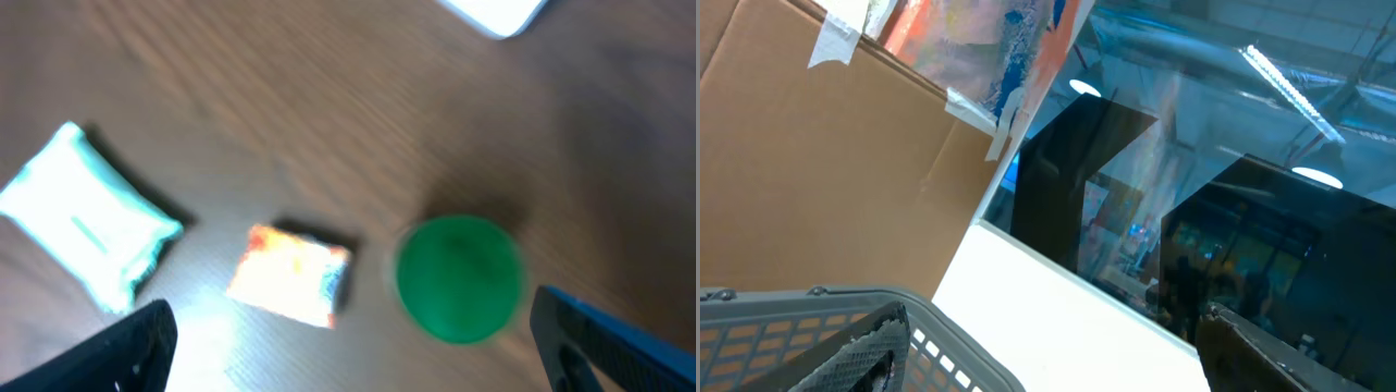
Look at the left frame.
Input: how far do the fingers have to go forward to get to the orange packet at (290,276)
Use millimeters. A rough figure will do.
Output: That'd be 122 mm.
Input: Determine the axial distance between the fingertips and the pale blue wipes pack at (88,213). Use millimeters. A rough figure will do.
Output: Approx. 154 mm.
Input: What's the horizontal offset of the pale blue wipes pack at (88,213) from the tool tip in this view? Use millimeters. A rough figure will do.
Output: Something like 188 mm to the left.
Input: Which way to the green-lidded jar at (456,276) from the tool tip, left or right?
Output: Right, as far as I can tell.
